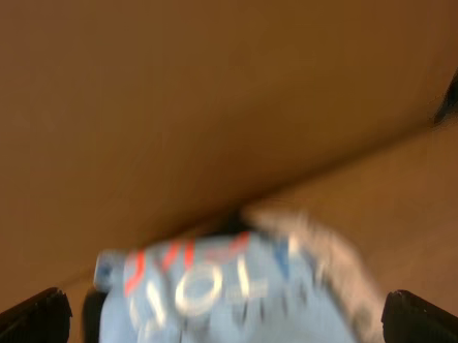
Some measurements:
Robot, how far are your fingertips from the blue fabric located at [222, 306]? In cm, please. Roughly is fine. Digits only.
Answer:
18
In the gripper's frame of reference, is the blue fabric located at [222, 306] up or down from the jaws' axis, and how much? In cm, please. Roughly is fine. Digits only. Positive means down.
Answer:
12
